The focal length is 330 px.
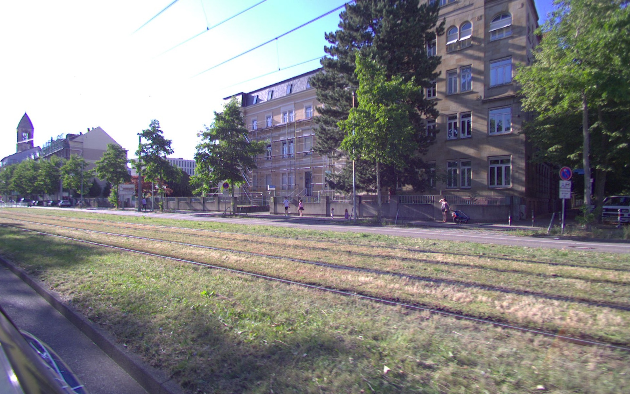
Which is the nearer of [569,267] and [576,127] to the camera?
[569,267]

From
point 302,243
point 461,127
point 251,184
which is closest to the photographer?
point 302,243

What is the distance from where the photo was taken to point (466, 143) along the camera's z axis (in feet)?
96.0

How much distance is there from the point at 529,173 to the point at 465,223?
12042 mm

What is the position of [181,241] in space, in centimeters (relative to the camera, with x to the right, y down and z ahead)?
(-405, 140, 1030)

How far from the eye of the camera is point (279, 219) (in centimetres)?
2852

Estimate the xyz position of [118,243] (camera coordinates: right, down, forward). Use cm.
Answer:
(-584, 140, 999)

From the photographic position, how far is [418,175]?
96.4ft

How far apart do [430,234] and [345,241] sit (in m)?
6.72

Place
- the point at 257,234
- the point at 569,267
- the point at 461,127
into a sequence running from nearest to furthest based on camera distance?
the point at 569,267
the point at 257,234
the point at 461,127

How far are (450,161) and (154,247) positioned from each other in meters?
27.8

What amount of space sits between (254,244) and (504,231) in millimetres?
14021

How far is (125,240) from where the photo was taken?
35.0 feet

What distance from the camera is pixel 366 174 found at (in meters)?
26.1

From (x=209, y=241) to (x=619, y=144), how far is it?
2171cm

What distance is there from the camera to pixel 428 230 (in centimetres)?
1795

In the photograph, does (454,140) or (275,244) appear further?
(454,140)

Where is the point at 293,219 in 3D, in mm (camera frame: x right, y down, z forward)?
(-1459, 1990, 28020)

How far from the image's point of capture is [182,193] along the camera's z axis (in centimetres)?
7418

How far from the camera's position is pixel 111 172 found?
5418cm

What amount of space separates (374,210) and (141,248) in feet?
63.9

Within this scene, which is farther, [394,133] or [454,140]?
[454,140]

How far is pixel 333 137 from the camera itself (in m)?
27.7
